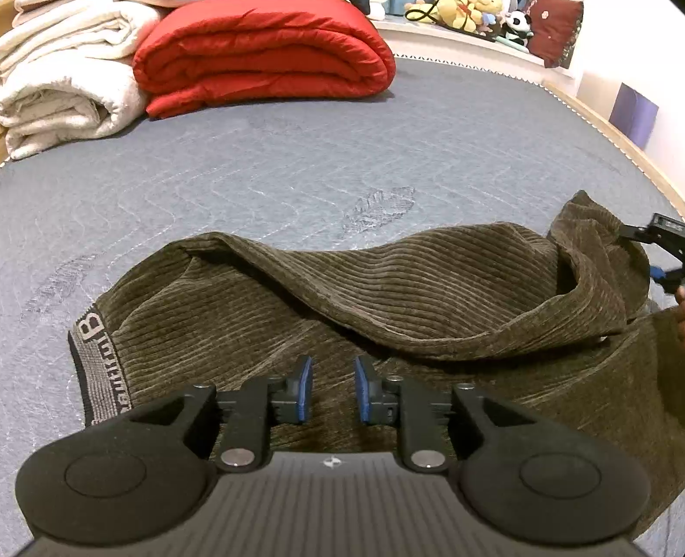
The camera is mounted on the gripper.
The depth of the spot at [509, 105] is 0.780 metres.
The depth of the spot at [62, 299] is 0.282 metres.
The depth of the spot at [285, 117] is 0.587 metres.
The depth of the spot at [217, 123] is 0.574 metres.
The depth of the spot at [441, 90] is 0.776 metres.
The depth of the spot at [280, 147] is 0.499 metres.
